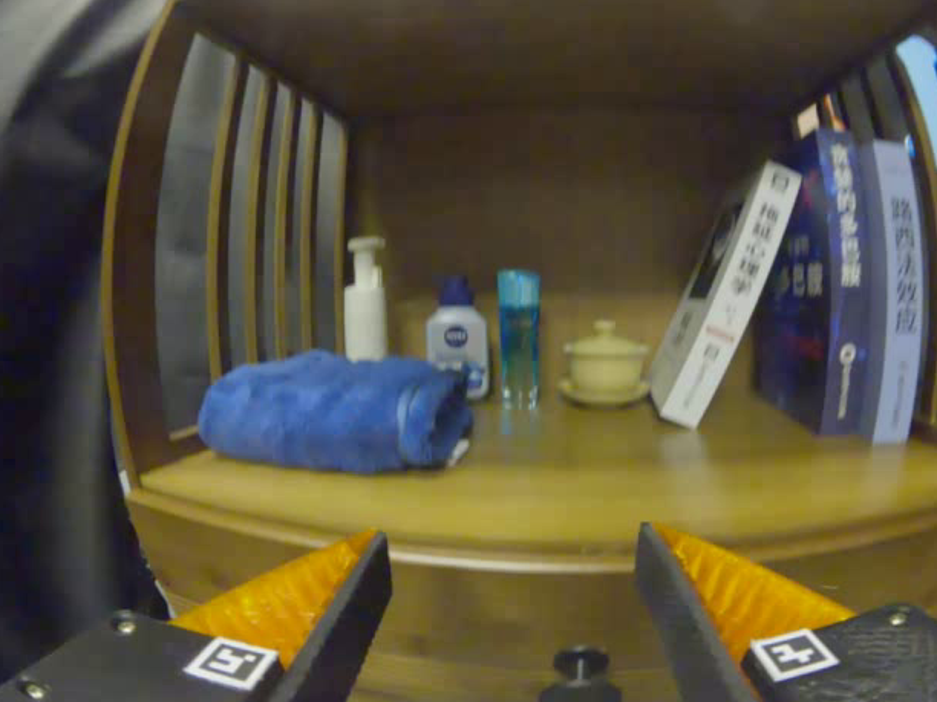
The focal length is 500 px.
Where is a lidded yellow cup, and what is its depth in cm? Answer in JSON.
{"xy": [605, 363], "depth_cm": 43.1}
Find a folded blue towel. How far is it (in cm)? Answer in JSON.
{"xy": [339, 412], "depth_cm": 27.3}
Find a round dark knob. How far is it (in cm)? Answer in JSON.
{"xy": [581, 667], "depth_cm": 18.4}
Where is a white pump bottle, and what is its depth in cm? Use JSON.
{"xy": [365, 302], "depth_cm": 47.2}
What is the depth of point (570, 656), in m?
0.192
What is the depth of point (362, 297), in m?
0.472
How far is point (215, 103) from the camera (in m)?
0.567
